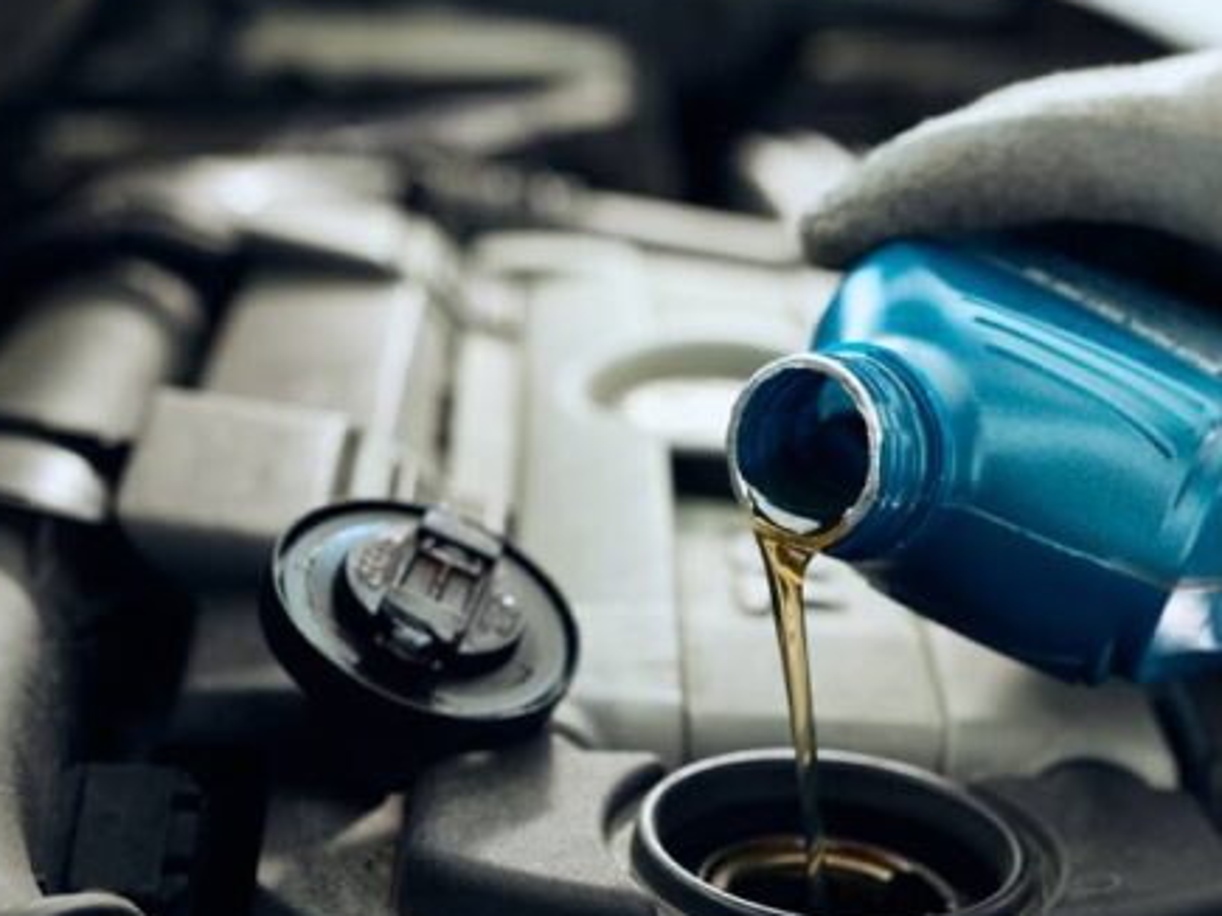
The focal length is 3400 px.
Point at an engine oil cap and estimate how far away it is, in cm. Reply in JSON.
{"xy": [417, 622], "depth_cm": 73.8}
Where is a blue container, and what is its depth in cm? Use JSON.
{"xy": [1074, 467], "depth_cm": 73.6}
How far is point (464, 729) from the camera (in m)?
0.726
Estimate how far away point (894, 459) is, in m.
0.709
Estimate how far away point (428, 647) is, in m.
0.733
